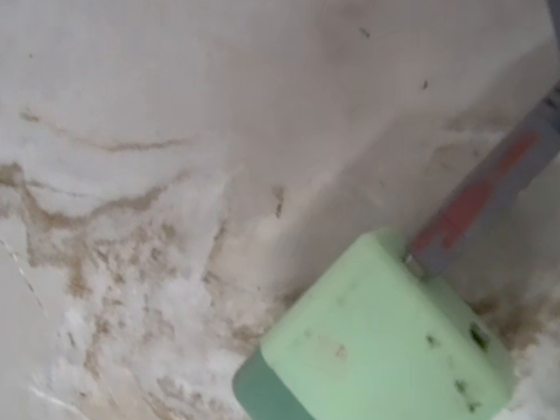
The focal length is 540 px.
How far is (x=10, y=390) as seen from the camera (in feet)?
0.64

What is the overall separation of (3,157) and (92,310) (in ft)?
0.17

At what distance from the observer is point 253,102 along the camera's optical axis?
0.14 m

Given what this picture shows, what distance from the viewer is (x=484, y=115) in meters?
0.11

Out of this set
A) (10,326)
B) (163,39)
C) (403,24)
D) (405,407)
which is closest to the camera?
(405,407)

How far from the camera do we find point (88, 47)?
157 millimetres

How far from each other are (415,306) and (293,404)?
32 millimetres

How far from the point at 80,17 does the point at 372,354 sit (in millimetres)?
115

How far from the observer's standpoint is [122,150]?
0.16m

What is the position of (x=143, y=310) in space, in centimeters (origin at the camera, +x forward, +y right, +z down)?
(16.0, -4.0, 2.9)

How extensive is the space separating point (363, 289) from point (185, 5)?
81 millimetres

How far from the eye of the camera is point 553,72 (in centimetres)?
10.3

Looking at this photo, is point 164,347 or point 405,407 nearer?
point 405,407

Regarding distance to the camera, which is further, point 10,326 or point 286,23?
point 10,326

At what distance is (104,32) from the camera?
0.15m

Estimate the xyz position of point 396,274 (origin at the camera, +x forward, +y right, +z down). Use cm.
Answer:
(9.7, 2.1, 1.1)

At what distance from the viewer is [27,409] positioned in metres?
0.19

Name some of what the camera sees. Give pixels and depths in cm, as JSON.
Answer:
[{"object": "green charger", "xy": [377, 376], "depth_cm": 9.7}]
